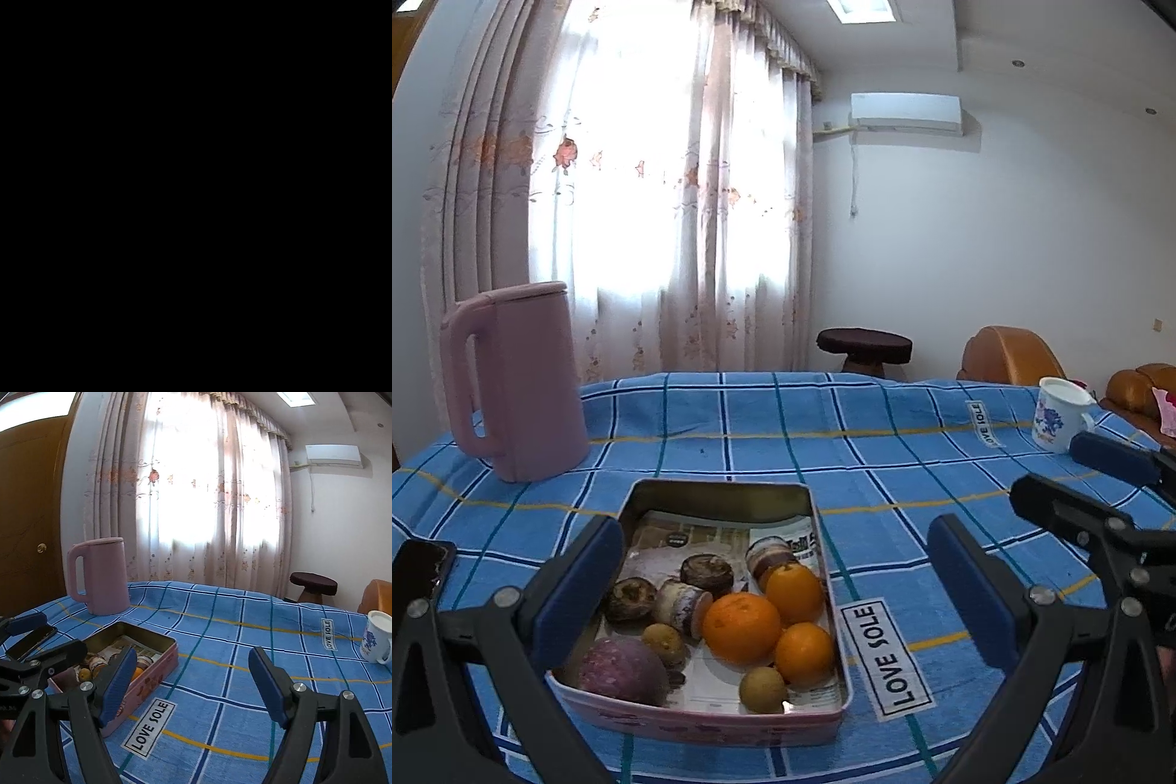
Find the distance between the point at x=338, y=671 and the box near x=160, y=663. -> Straight line: 33.7 centimetres.
Along the optical axis, what's the offset from the box near x=160, y=663 to the point at x=196, y=498? -> Looks like 104.4 centimetres.
distance camera the point at x=338, y=671 -> It's about 25.2 centimetres away.
I want to know how far the point at x=231, y=481 is from the camera. -> Roughly 141.5 centimetres from the viewpoint.
